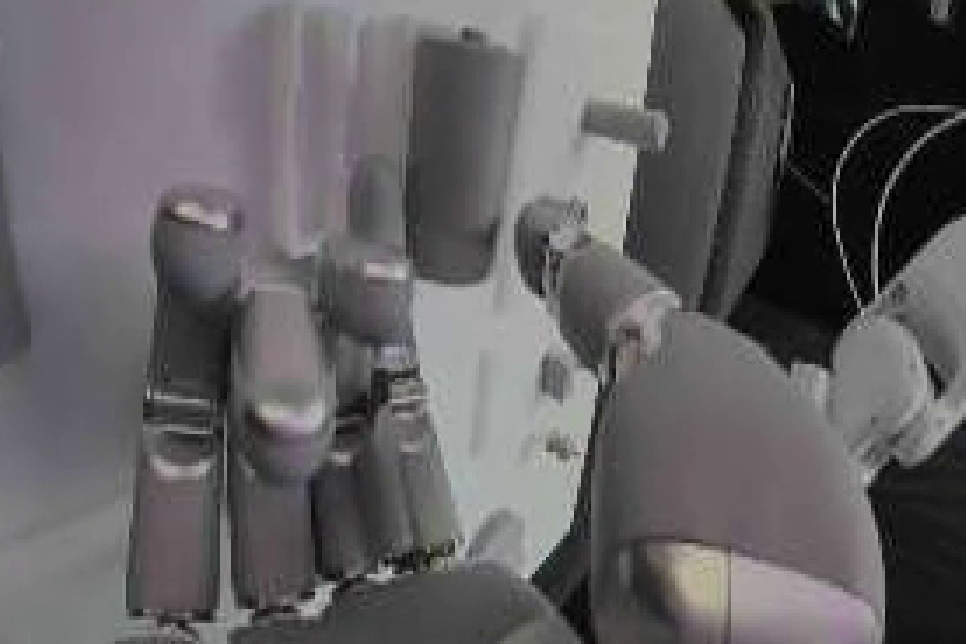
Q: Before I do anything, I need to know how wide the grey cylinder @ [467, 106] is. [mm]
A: about 33 mm
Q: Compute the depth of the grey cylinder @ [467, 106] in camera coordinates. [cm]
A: about 13.4 cm
